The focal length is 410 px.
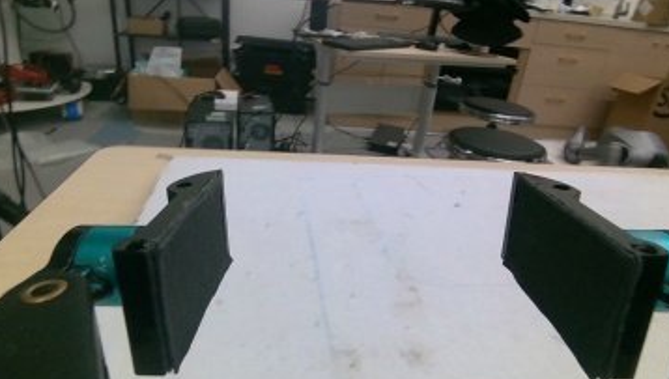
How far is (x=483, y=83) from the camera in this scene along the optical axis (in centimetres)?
290.1

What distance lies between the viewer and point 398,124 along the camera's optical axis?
2.760m

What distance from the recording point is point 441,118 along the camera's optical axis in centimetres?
285.1

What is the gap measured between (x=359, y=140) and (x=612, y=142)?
4.703 ft

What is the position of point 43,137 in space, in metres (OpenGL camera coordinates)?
(-1.557, 0.280, -2.121)

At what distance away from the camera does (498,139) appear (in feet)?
4.546

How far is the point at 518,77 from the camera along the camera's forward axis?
9.331 feet

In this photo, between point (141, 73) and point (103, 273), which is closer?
point (103, 273)

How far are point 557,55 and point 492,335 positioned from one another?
311.2cm

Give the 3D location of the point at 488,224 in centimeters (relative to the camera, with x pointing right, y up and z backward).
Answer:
(13.5, -3.1, -35.9)

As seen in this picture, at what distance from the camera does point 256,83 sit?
284.8cm

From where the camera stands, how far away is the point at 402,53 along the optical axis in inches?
59.40

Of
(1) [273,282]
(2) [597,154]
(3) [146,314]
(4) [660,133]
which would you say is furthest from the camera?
(4) [660,133]

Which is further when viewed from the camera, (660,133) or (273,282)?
(660,133)

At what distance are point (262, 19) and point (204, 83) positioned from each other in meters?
0.877

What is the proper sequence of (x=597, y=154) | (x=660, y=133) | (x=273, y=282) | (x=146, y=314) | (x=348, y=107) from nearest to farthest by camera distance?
(x=146, y=314) → (x=273, y=282) → (x=348, y=107) → (x=597, y=154) → (x=660, y=133)

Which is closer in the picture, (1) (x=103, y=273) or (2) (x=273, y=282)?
(1) (x=103, y=273)

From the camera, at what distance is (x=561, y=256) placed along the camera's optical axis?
8.3cm

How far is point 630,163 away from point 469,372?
2514 millimetres

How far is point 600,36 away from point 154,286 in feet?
11.331

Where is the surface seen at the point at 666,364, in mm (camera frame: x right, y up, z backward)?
(185, -98, -232)

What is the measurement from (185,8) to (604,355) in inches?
133.64

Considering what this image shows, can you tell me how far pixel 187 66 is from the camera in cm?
261.8
